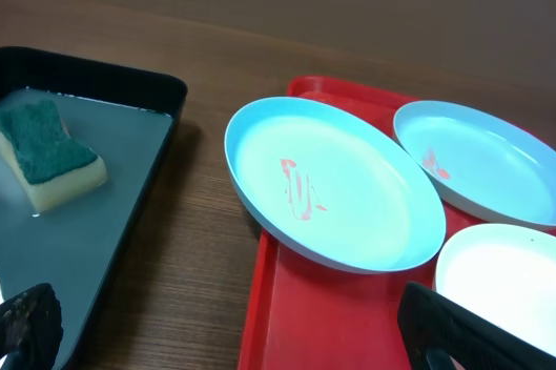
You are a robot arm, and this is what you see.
Sorting the image centre and the green-topped sponge by x ascending, which comes first, the object or the centre?
[a] the object
[b] the centre
a
Suppose the picture is rotated 270 degrees clockwise. Is the green-topped sponge then in the bottom or top half?
[a] bottom
[b] top
a
